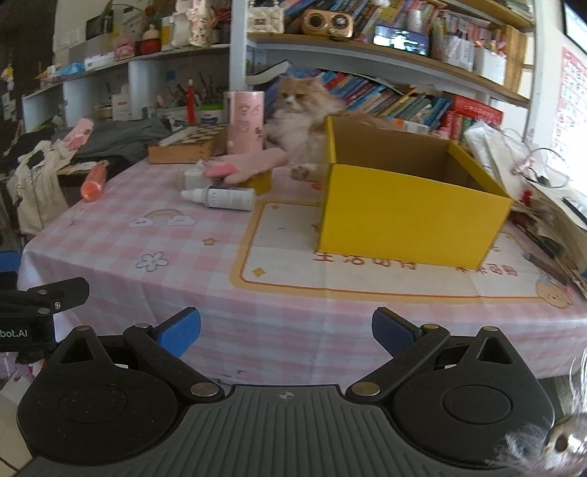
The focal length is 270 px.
Relative to the spot at pixel x=506, y=258, the spot at pixel x=364, y=36 is further back by 24.8 centimeters.
The spot at pixel x=327, y=462 sits 3.6 centimeters from the camera.
The extra depth of the spot at pixel x=118, y=85 over the spot at pixel x=105, y=178 is 44.2 centimeters.
